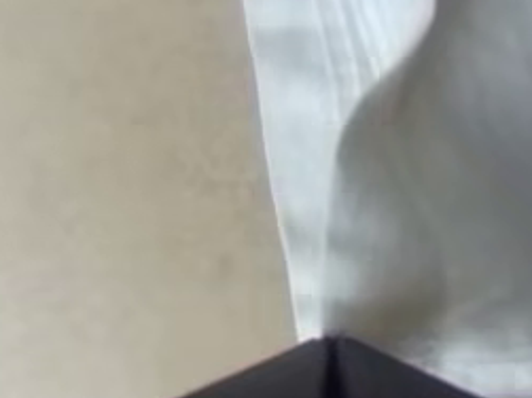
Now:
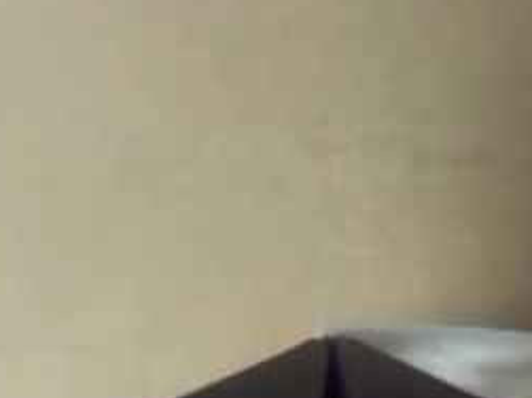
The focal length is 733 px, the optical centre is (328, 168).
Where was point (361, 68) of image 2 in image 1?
out of view
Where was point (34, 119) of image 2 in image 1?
out of view
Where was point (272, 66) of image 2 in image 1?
out of view
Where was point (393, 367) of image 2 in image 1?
on the gripper
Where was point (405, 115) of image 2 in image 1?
out of view
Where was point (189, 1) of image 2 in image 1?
out of view
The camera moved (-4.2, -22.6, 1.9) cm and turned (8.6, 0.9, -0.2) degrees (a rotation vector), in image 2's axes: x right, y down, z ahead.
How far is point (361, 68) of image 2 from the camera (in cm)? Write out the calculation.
Match in image 1: out of view, so can't triangulate
Depth by eye ≈ 22.1 cm
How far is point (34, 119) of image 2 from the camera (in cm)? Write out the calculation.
Match in image 1: out of view, so can't triangulate
Depth by eye ≈ 21.1 cm
